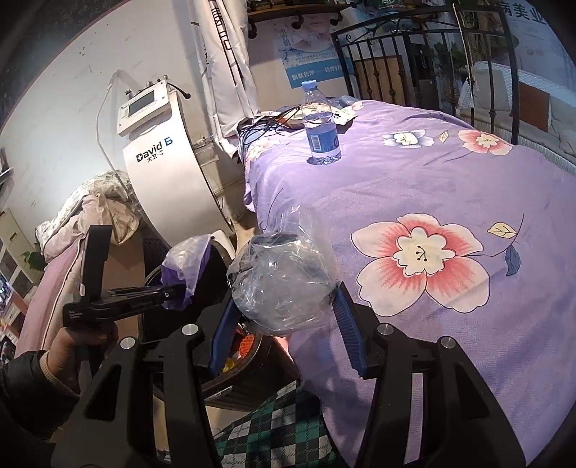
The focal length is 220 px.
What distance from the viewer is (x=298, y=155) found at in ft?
1.702

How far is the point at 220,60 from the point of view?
78.4cm

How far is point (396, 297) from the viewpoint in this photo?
0.594ft

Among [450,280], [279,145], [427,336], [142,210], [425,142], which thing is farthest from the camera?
[142,210]

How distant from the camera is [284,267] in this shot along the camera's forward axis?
0.106 metres

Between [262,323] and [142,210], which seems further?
[142,210]

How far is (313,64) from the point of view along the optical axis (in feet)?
3.979

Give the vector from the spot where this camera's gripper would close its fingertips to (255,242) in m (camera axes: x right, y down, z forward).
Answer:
(-0.019, -0.032, -0.012)

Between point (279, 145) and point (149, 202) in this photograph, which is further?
point (149, 202)

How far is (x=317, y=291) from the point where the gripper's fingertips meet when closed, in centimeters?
2.4

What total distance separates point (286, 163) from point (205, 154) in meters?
0.697

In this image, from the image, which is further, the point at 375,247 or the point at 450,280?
the point at 375,247

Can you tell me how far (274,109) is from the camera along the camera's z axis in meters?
1.321

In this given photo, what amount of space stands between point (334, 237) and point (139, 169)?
39.21 inches

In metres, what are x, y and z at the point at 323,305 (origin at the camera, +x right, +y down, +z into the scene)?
(0.018, 0.039, 0.114)

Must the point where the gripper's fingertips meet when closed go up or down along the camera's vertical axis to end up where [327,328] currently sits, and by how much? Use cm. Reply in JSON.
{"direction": "down", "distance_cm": 5.4}

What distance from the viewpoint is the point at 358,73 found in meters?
1.181

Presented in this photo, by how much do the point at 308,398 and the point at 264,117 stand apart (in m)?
1.117

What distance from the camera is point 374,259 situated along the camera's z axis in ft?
0.719

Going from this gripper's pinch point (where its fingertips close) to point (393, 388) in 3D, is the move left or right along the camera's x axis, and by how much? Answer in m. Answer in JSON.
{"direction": "right", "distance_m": 0.028}

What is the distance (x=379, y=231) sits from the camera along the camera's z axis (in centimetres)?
23.9

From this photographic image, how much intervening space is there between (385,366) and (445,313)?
0.138 metres

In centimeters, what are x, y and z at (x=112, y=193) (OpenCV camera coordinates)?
(-98.9, -22.4, 93.8)

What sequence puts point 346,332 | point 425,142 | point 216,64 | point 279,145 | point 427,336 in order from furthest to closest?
1. point 216,64
2. point 279,145
3. point 425,142
4. point 427,336
5. point 346,332

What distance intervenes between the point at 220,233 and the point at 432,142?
103.3cm

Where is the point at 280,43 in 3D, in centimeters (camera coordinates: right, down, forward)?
(-5.5, -125.2, 106.8)

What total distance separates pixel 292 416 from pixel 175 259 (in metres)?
0.250
